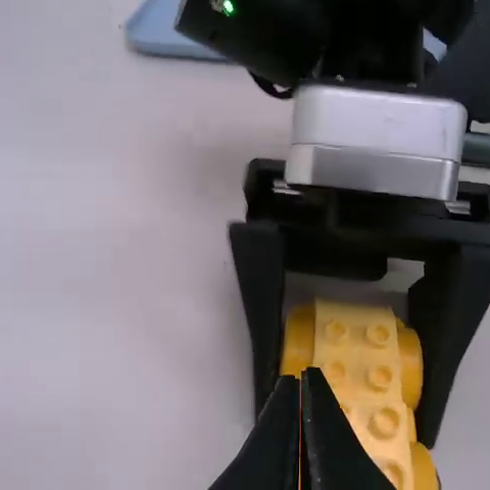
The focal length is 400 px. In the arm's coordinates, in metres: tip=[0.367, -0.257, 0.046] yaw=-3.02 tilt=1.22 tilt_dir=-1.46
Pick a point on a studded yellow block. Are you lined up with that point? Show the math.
Studded yellow block: at (369, 356)
Going straight down, the gripper lands at: (296, 481)
Offset right in the picture ≈ 0.026 m
Offset up in the picture ≈ 0.032 m
Picture right, in the arm's axes = (cos(yaw), sin(yaw)) = (cos(-3.02), sin(-3.02)) = (-0.993, -0.121)
Picture up, in the arm's axes = (-sin(yaw), cos(yaw)) = (0.121, -0.993)
Move = offset right × picture right + offset up × picture up = 0.026 × (-0.993, -0.121) + 0.032 × (0.121, -0.993) = (-0.022, -0.035) m
Target = tip + move = (0.367, -0.257) + (-0.022, -0.035) = (0.345, -0.292) m
Length of the move = √((-0.022)² + (-0.035)²) = 0.041 m
Lined up (within 0.02 m)? 0.041 ≥ 0.02, so no
